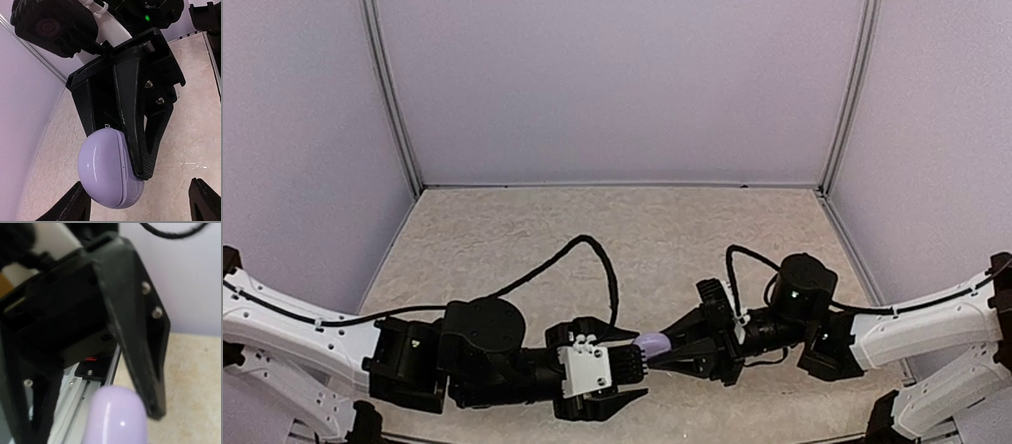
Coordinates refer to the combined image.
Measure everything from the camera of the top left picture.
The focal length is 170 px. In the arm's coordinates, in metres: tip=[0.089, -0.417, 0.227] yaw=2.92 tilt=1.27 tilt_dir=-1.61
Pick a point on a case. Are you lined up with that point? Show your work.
Case: pixel (108, 169)
Going straight down, the gripper lands at: (139, 189)
Error right in the image ≈ -0.005 m
Error up in the image ≈ 0.006 m
Image right, in the arm's axes = (cos(yaw), sin(yaw)) = (cos(2.92), sin(2.92)) = (-0.976, 0.220)
Image up, in the arm's axes = (-sin(yaw), cos(yaw)) = (-0.220, -0.976)
Move = error right × image right + error up × image up = -0.005 × (-0.976, 0.220) + 0.006 × (-0.220, -0.976) = (0.004, -0.007) m
Goal = tip + move = (0.089, -0.417) + (0.004, -0.007) = (0.093, -0.424) m
Length of the move = √(0.004² + (-0.007)²) = 0.008 m
Lined up (within 0.02 m)? 0.008 < 0.02, so yes
